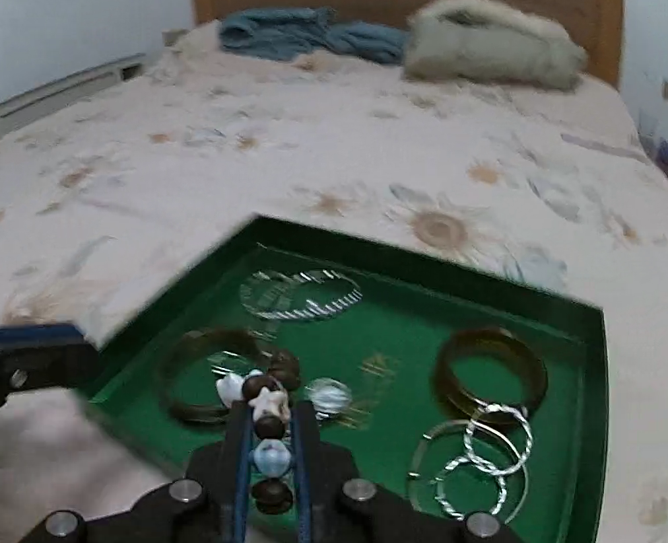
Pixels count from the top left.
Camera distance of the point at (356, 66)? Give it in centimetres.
Around 118.4 centimeters.
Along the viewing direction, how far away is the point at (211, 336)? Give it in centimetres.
Around 26.4 centimeters.
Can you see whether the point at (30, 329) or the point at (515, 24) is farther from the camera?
The point at (515, 24).
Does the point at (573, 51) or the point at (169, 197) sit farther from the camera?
The point at (573, 51).
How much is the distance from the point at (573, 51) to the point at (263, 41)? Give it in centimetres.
Around 102.6 centimeters.
